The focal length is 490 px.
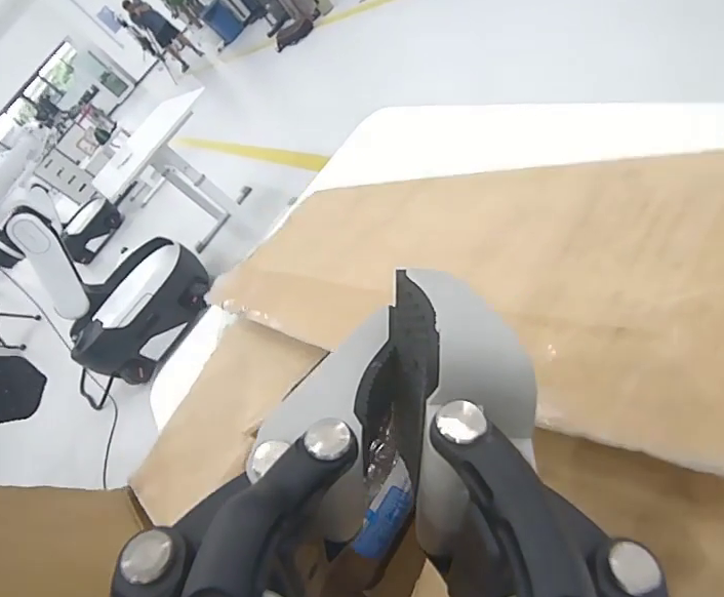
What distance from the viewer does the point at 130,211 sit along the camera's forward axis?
434.2 cm

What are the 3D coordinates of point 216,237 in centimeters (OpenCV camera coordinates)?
(-76.4, -32.9, 269.9)

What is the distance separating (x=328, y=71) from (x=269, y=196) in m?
1.045

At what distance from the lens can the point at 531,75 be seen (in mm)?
1635

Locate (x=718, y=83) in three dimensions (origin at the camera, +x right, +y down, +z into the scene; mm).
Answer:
(870, -531, 1101)

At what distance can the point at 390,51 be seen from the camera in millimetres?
2577

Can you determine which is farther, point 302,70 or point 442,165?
point 302,70

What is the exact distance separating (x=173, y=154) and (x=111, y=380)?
1.124 metres

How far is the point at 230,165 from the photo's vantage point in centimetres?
323.1

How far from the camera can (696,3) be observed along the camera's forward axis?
1.292 meters

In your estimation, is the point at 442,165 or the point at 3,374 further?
the point at 442,165

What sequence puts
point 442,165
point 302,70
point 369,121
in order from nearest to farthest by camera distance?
point 442,165 → point 369,121 → point 302,70

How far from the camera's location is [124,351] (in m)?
2.139

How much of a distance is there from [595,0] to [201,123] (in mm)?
3683

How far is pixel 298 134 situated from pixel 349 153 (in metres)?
2.107

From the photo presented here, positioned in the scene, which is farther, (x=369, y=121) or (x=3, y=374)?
(x=369, y=121)

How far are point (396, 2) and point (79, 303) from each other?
94.59 inches

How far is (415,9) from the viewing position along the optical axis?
2.667 meters

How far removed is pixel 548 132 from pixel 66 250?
7.346 ft

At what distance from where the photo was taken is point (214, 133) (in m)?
4.012

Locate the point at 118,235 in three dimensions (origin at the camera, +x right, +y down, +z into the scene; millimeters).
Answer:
(-1956, -516, 4146)

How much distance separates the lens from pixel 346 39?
10.399 feet

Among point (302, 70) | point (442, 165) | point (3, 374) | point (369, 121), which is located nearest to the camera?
point (3, 374)
